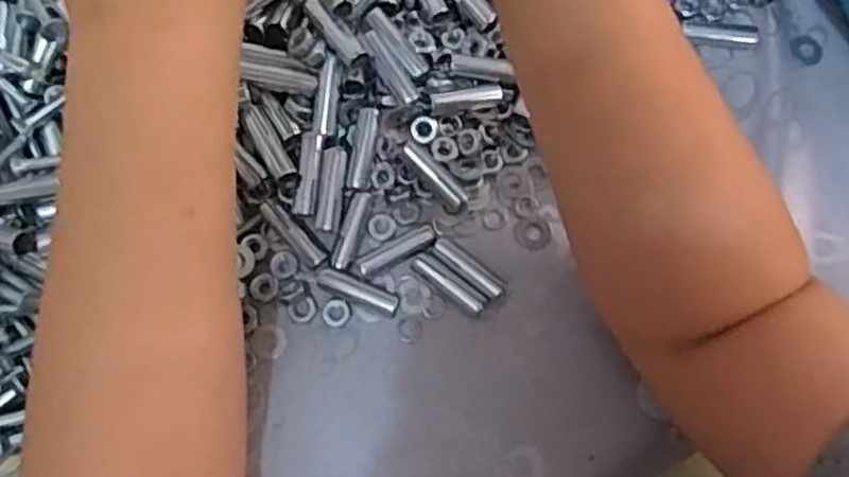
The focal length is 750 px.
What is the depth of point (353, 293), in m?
0.35
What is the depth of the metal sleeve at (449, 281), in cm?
35.4
